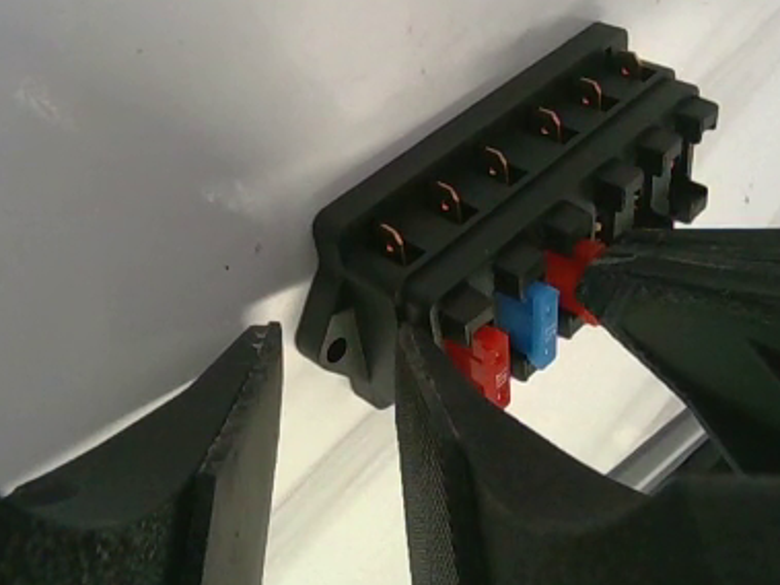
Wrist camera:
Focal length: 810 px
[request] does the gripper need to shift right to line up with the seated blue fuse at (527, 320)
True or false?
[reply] true
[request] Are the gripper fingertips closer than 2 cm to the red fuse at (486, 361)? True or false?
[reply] false
